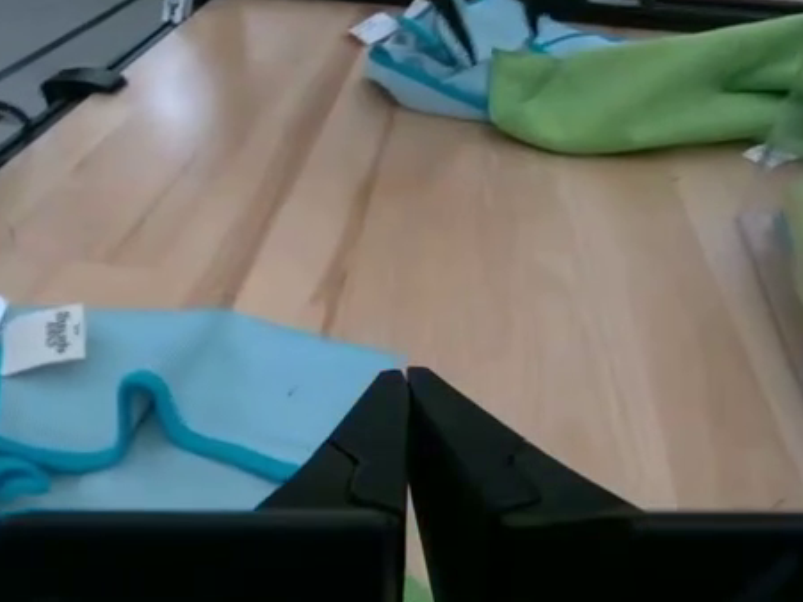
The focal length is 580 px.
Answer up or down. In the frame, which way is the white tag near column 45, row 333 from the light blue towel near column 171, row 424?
up

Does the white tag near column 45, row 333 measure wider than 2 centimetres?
yep

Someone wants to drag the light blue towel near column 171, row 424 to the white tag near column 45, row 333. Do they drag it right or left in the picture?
left

